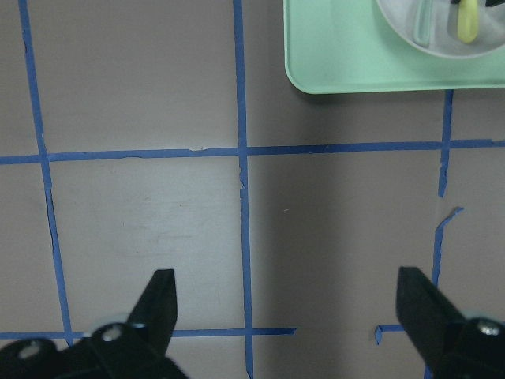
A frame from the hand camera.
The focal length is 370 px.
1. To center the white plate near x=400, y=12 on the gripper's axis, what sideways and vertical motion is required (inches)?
5.5 right, 7.0 up
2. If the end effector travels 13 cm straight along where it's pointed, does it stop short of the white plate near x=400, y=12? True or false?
true
